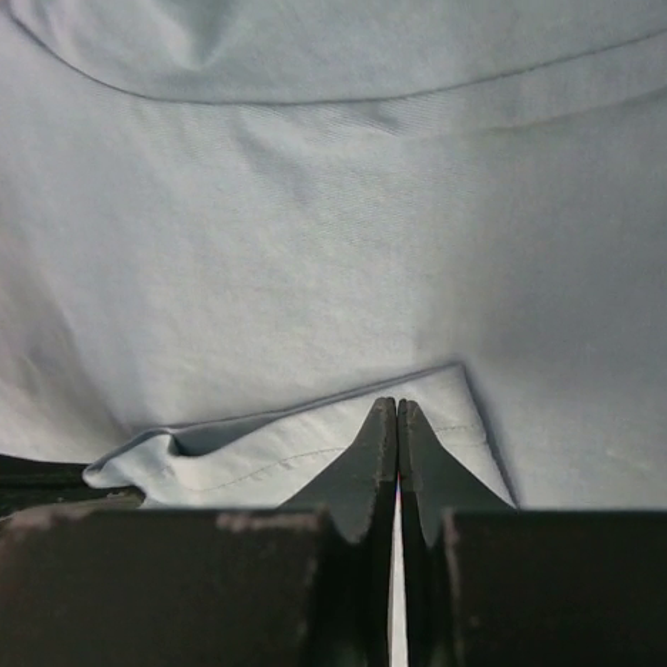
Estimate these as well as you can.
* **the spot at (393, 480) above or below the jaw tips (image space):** Below
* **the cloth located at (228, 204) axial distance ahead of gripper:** 6.2 centimetres
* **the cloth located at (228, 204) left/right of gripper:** Left
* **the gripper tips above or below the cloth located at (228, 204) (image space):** Below
